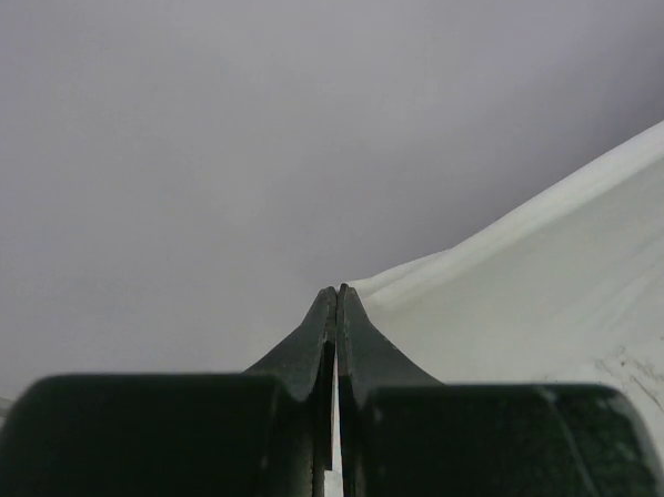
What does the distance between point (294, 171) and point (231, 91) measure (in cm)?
8.7

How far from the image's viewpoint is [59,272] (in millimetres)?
354

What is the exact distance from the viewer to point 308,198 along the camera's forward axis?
0.39 m

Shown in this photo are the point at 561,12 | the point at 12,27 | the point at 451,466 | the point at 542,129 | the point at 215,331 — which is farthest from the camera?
the point at 215,331

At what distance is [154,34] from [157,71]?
0.02 m

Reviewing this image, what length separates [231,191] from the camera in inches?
14.06

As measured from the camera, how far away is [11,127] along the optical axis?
26.6cm

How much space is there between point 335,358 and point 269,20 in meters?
0.25

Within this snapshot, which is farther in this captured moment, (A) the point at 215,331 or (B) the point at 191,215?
(A) the point at 215,331

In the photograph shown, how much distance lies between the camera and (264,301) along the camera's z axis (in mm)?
475

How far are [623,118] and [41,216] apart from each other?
562 millimetres

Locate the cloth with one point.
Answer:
(557,276)

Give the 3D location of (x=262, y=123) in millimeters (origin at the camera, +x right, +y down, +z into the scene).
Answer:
(-51, -93, 324)

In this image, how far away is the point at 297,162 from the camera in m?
0.36

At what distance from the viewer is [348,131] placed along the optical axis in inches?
13.96

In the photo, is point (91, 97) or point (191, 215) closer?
point (91, 97)

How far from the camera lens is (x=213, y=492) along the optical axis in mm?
30

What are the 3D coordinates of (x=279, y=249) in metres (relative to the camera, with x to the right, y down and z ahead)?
(-0.051, 0.000, 0.425)
